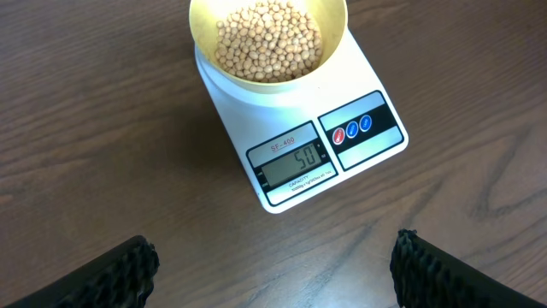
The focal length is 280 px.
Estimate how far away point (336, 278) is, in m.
0.245
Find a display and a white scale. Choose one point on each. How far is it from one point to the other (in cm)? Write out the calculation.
Display: at (301, 159), depth ≈ 24.9 cm
White scale: at (308, 145), depth ≈ 25.2 cm
Difference in the image plane ≈ 1.5 cm
Depth difference = 25.2 − 24.9 = 0.3 cm
Distance = √(difference in the image plane² + depth difference²) = √(1.5² + 0.3²) = 1.5 cm
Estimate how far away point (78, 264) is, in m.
0.240
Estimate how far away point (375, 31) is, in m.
0.304
